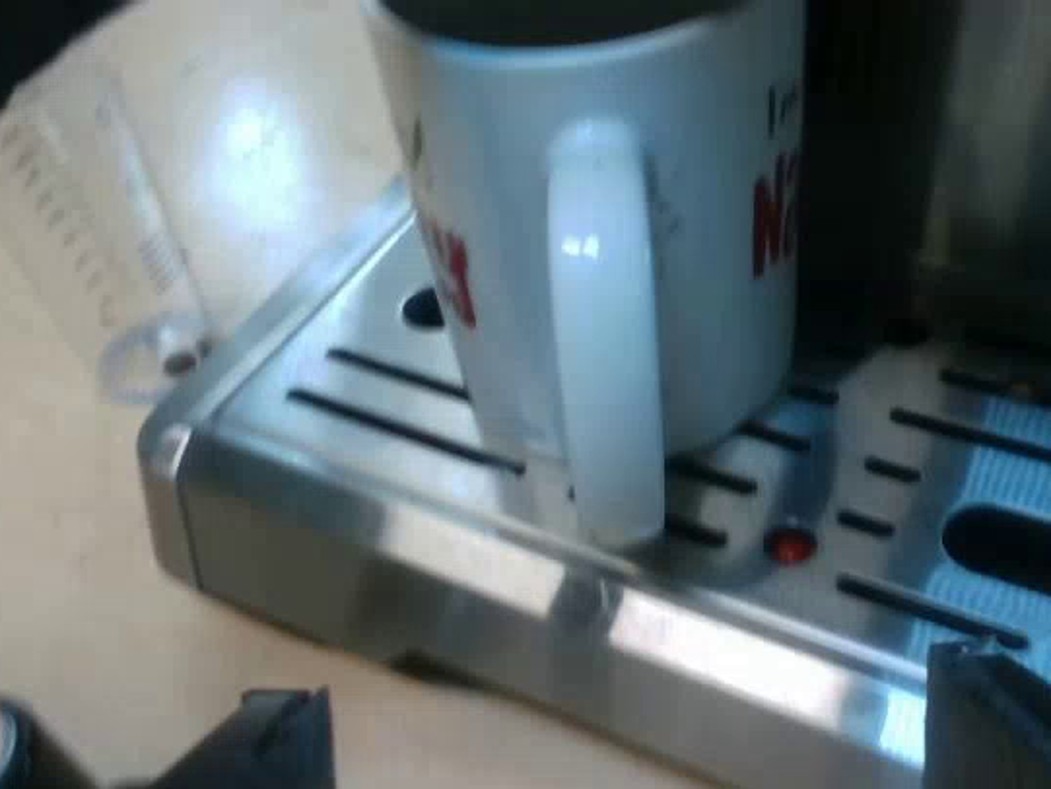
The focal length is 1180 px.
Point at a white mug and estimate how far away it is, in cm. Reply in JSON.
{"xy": [607, 183], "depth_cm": 18.6}
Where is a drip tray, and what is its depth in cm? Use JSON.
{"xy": [962, 475], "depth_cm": 24.6}
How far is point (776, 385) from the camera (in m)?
0.263
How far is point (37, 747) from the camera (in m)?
0.213
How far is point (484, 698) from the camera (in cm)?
28.4
